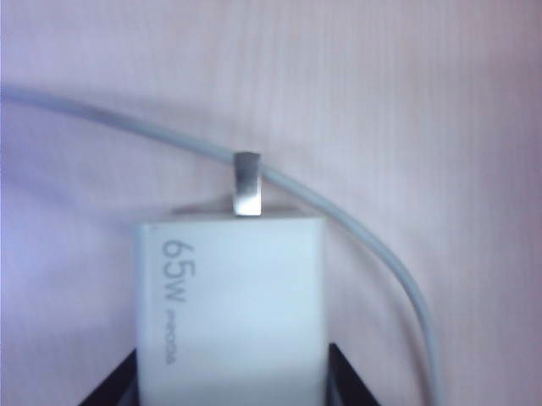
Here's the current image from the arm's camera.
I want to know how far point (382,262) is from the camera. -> Depth: 12.2 centimeters.
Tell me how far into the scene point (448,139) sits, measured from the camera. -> About 12.0 centimeters from the camera.
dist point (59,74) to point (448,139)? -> Looks like 11.7 centimeters.
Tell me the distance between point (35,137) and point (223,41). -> Just about 6.1 centimeters.
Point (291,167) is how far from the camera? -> I'd say 11.7 centimeters.
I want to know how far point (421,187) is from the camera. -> Estimated at 12.1 centimeters.
